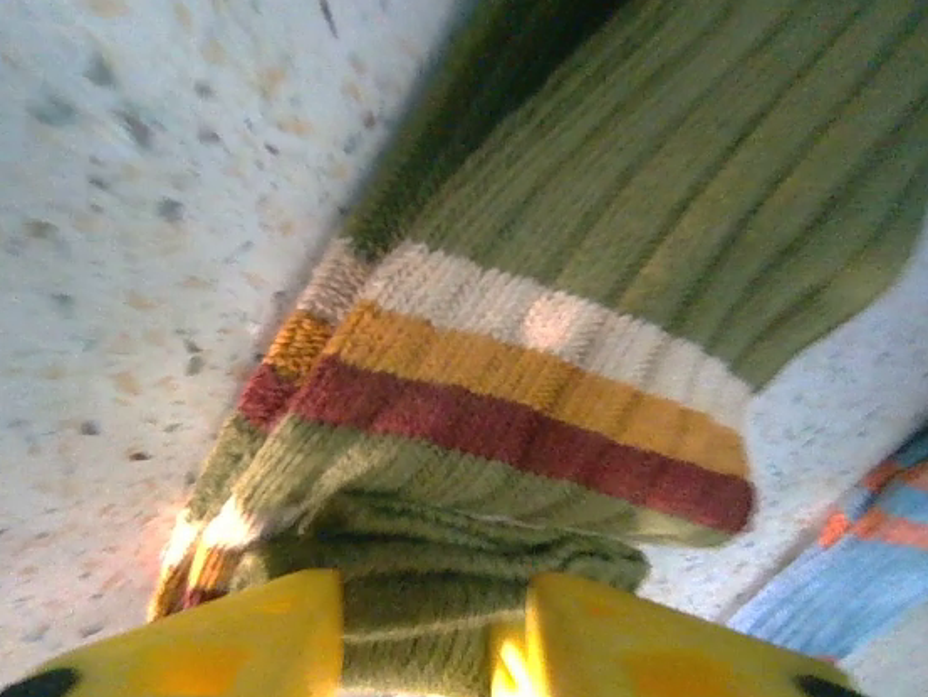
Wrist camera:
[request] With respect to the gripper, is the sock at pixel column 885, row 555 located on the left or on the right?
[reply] Right
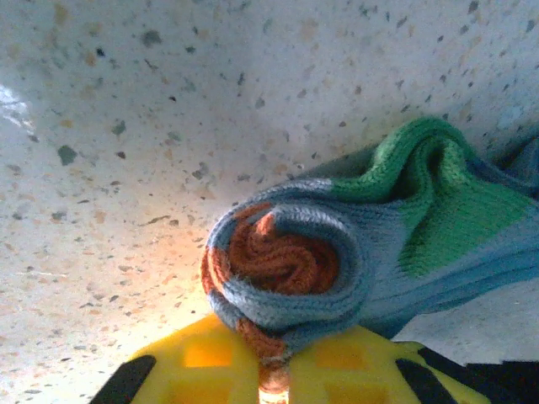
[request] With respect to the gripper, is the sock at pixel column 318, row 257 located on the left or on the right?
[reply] Right
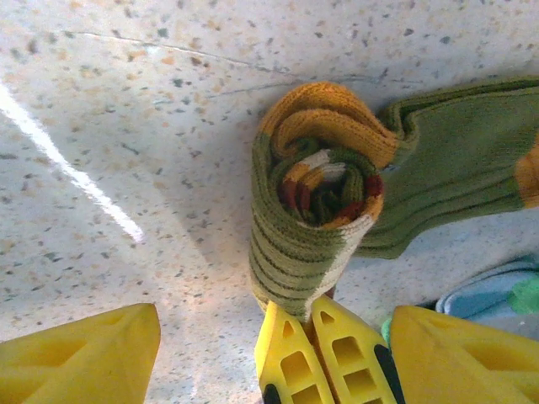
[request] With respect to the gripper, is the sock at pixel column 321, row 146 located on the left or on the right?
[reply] Right
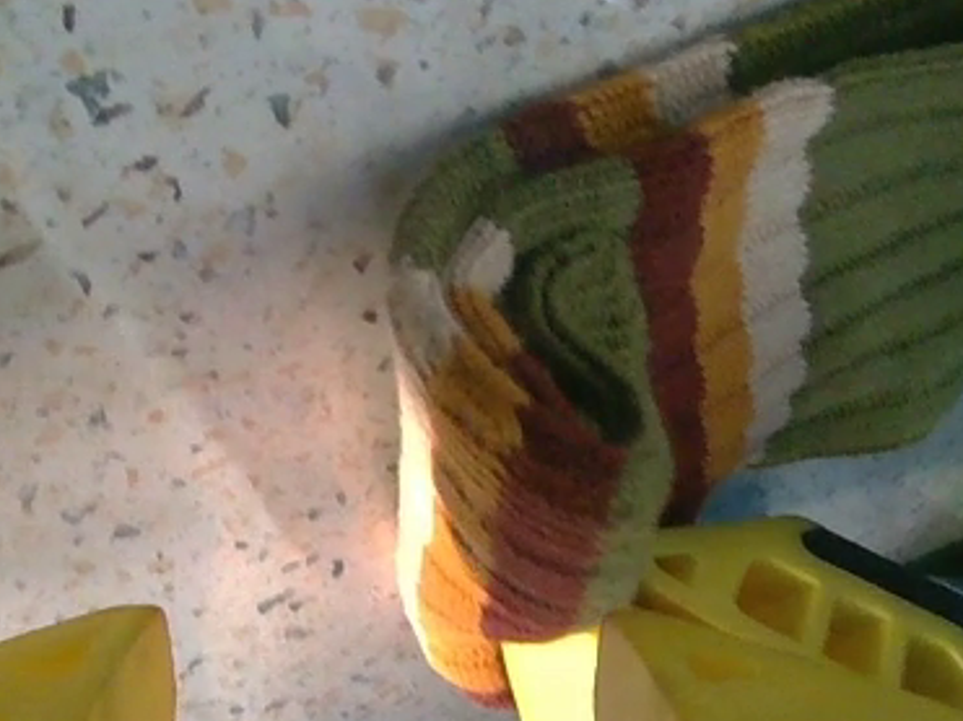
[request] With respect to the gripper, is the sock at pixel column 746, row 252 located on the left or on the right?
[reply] Right
